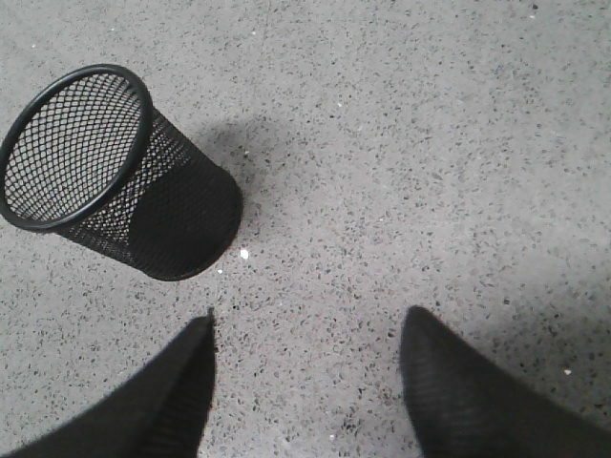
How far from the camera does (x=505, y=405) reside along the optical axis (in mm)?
71

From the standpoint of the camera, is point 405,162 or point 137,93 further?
point 405,162

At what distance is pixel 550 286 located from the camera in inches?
8.45

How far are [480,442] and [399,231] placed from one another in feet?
0.580

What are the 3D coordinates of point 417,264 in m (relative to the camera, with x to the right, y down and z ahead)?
(0.056, 0.023, 0.240)

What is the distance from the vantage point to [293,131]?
0.993 feet

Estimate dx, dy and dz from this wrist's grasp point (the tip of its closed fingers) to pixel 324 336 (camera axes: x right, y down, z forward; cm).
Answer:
(0.7, 2.9, 12.5)

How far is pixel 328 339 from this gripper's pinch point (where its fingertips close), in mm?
127

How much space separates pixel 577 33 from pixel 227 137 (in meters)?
0.217

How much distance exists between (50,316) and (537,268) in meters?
0.293

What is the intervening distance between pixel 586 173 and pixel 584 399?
105mm

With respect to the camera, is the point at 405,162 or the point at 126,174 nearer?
the point at 126,174

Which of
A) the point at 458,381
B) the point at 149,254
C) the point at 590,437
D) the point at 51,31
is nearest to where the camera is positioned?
the point at 590,437

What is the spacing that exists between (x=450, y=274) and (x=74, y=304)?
236mm

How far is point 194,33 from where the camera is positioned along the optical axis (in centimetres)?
37.7

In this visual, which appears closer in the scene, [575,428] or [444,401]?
[575,428]

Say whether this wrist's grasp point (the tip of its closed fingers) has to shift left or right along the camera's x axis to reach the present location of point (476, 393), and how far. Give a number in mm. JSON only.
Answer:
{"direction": "right", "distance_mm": 27}

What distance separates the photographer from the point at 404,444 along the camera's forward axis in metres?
0.210

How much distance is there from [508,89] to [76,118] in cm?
23.9

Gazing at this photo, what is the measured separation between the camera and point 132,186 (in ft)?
0.686

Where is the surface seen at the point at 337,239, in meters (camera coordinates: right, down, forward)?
(0.016, 0.012, 0.261)

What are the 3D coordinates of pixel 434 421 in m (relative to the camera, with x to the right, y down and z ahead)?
(0.027, 0.043, 0.101)

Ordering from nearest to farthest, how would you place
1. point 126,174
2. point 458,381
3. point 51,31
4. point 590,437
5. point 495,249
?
1. point 590,437
2. point 458,381
3. point 126,174
4. point 495,249
5. point 51,31

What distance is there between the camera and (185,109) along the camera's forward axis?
1.132 feet

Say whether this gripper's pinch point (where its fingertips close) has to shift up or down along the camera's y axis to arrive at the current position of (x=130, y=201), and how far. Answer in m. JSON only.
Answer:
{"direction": "up", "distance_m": 0.040}

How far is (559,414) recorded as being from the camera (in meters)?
0.069

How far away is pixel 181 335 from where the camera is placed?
0.329ft
